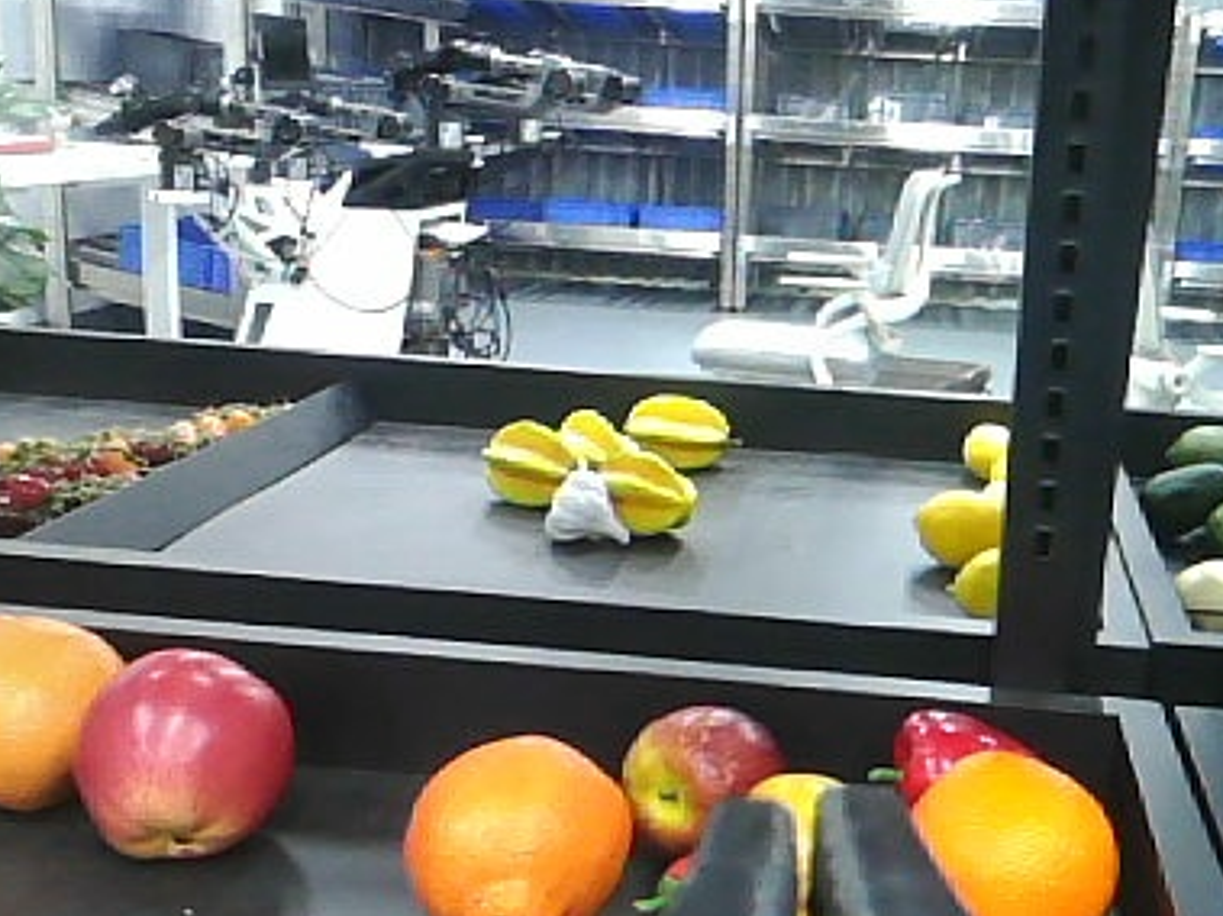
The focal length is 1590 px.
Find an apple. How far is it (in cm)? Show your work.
Position in the image: (185, 756)
Endpoints: (185, 649), (185, 856)
Size in the image = 856 - 649 = 207 px
Actual size ~ 9.4 cm
Distance = focal length * actual size / size in the image = 1590 * 9.4 / 207 = 72.2 cm
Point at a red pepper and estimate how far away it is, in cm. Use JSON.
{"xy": [930, 740], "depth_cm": 78.1}
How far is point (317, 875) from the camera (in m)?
0.75
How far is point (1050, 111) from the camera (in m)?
0.77
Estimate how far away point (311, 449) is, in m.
1.51
